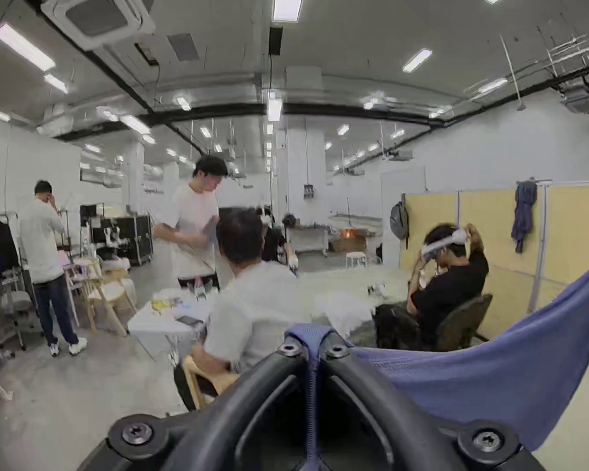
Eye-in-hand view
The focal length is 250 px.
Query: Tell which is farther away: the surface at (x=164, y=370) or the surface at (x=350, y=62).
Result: The surface at (x=350, y=62).
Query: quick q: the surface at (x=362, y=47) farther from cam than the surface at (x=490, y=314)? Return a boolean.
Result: True
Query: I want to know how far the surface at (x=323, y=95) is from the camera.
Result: 595 cm.
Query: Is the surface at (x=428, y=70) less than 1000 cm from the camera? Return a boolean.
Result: True
